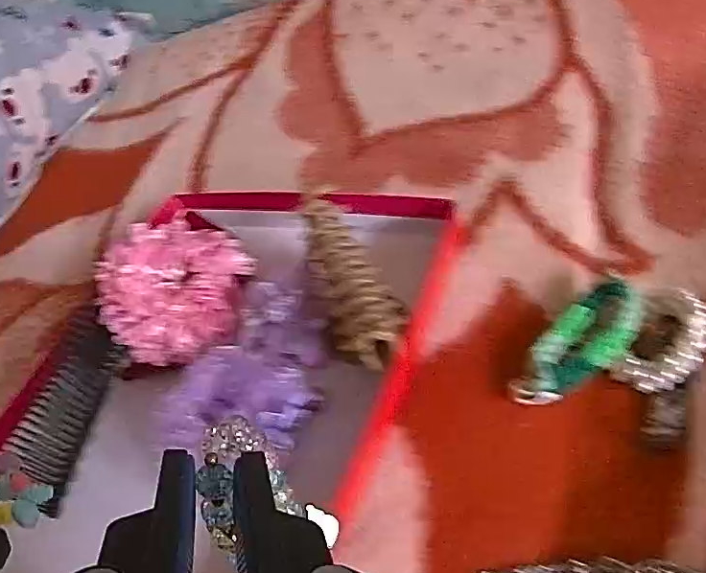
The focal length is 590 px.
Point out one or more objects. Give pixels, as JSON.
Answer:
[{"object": "blurred crystal chain", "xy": [219, 484]}]

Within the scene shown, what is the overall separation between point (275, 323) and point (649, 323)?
197 mm

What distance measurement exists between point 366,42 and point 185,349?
31.0 cm

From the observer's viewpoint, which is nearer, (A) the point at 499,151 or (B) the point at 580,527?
(B) the point at 580,527

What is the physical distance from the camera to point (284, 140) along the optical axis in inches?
17.69

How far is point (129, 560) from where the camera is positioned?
7.9 centimetres

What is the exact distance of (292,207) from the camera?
0.38 m

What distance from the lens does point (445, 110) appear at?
418 millimetres

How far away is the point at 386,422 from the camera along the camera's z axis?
0.859 ft

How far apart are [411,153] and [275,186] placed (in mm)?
101

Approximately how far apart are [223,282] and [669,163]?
0.29 m

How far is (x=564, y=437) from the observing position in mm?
260

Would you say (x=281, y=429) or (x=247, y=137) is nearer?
(x=281, y=429)

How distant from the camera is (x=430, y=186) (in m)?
0.38

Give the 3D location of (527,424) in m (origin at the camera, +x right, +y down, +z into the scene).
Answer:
(0.084, 0.063, 0.266)

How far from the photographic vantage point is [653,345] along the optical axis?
0.27m

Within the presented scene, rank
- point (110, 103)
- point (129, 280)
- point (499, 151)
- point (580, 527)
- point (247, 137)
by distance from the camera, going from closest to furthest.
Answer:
point (580, 527) < point (129, 280) < point (499, 151) < point (247, 137) < point (110, 103)

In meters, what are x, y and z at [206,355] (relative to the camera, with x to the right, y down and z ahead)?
(-0.072, 0.034, 0.284)
